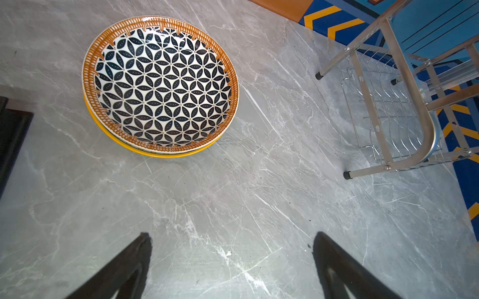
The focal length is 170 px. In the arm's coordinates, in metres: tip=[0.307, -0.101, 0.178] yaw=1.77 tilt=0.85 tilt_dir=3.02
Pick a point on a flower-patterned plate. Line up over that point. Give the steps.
Flower-patterned plate: pixel (160, 81)
Where the gripper would land: (195, 220)
Error right in the image ≈ -0.071 m
Error up in the image ≈ 0.193 m
Image right, in the arm's axes = (cos(yaw), sin(yaw)) = (cos(1.77), sin(1.77)) = (-0.198, 0.980)
Image up, in the arm's axes = (-sin(yaw), cos(yaw)) = (-0.980, -0.198)
Move = error right × image right + error up × image up = -0.071 × (-0.198, 0.980) + 0.193 × (-0.980, -0.198) = (-0.175, -0.108) m
Goal = tip + move = (0.307, -0.101) + (-0.175, -0.108) = (0.132, -0.209) m
Distance to move = √((-0.175)² + (-0.108)²) = 0.206 m
Lined up before the move (within 0.02 m)? 0.206 ≥ 0.02, so no
